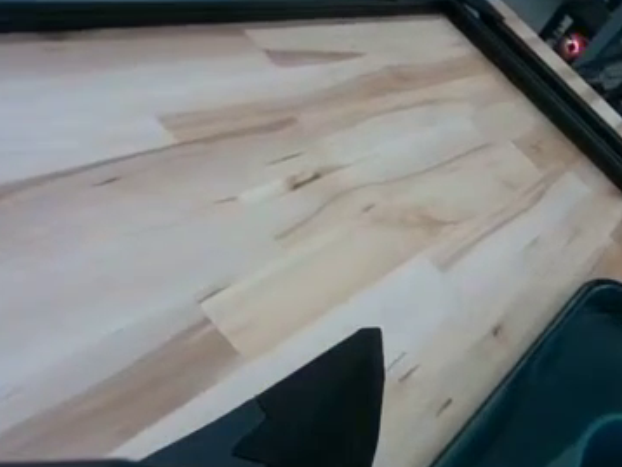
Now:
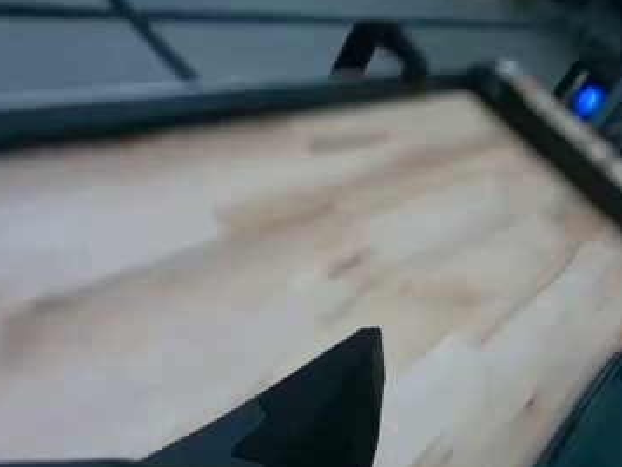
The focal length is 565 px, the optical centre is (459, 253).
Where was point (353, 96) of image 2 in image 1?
[319, 8]
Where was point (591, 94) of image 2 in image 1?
[575, 40]
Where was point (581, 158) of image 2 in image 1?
[559, 92]
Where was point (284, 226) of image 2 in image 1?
[238, 136]
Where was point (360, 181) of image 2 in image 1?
[324, 96]
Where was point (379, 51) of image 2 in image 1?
out of view
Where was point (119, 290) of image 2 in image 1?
[49, 190]
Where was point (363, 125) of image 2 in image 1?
[330, 40]
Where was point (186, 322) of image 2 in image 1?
[126, 227]
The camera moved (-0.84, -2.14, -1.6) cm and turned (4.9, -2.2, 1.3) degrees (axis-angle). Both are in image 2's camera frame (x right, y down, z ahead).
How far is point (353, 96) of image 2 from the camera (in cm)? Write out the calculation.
Match in image 1: (319, 8)
Lens distortion: small
Corrected for the turn = (319, 8) rotated by (-4.9, 2.2, -1.3) degrees = (341, 68)
Parallax in y = 68 - 96 = -28 px
Pixels from centre = 68 - 253 = -185 px
Depth = (focal length · move down - pixels from centre · move ahead) / parallax = (565 · (-2.14) - (-185) · (-1.6)) / (-28) = (-1209.1 - 296) / (-28) = -1505.1 / (-28) = 53.8 cm
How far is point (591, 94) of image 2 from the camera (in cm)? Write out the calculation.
Match in image 1: (575, 40)
Lens distortion: small
Corrected for the turn = (575, 40) rotated by (-4.9, 2.2, -1.3) degrees = (590, 89)
Parallax in y = 89 - 94 = -5 px, too small to triangulate
Depth ≈ 251.1 cm
